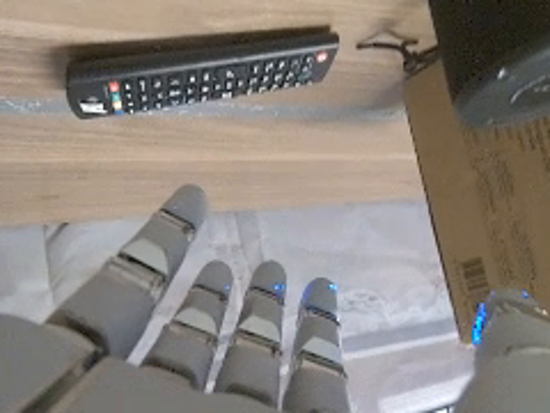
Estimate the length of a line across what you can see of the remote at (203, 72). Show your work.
True size: about 17.0 cm
Edge pixels: (64, 84), (334, 61)
Apparent size = sqrt((334 - 64)^2 + (84 - 61)^2) = 271 px
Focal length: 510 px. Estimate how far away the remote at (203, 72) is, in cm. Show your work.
Distance from the camera = focal length * true size / apparent size = 510 * 17.0 / 271 = 32.0 cm
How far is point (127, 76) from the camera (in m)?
0.295
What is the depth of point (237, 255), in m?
0.675
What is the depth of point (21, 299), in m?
0.548
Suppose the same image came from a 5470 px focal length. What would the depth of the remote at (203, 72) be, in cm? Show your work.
Distance from the camera = focal length * true size / apparent size = 5470 * 17.0 / 271 = 343.1 cm
